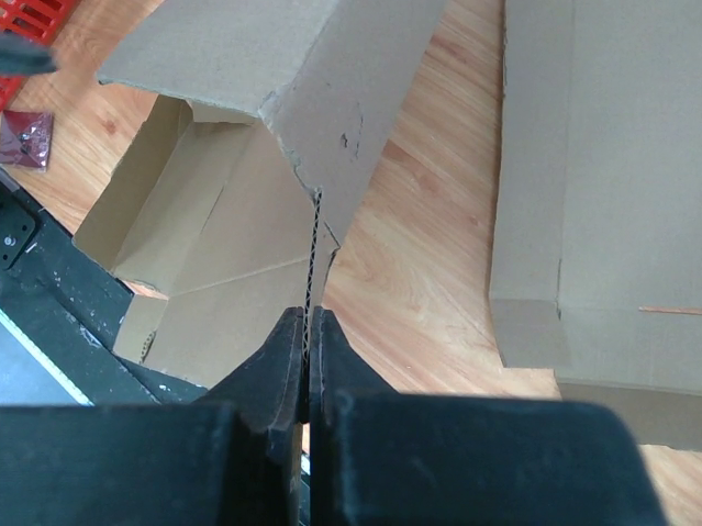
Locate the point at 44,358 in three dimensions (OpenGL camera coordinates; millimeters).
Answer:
(-329, -103, -474)

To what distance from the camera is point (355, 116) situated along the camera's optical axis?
0.478ft

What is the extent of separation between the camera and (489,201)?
41.7 centimetres

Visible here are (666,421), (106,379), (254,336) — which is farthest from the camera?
(106,379)

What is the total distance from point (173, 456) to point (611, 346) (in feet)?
1.437

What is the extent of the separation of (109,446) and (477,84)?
0.438 m

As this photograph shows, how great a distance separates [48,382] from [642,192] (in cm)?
59.1

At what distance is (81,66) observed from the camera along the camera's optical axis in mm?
470

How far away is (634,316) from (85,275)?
0.512 meters

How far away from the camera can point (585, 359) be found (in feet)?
1.330

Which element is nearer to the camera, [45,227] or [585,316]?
[585,316]

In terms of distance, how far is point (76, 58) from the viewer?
18.53 inches

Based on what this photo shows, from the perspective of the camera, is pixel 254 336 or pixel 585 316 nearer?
pixel 254 336

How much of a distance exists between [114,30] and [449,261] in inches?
16.18

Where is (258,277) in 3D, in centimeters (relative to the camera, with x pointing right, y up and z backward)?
(-4.7, -0.7, -23.7)

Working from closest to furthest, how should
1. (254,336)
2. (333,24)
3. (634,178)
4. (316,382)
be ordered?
(316,382) → (333,24) → (254,336) → (634,178)

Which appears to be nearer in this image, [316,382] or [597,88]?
[316,382]

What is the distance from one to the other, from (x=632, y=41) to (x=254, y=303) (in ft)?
1.236

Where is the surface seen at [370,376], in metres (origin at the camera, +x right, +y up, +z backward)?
(0.003, -0.021, -0.087)

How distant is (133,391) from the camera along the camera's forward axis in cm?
45.9

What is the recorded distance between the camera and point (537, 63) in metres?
0.408

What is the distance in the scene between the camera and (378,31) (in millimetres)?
157

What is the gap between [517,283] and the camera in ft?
1.344
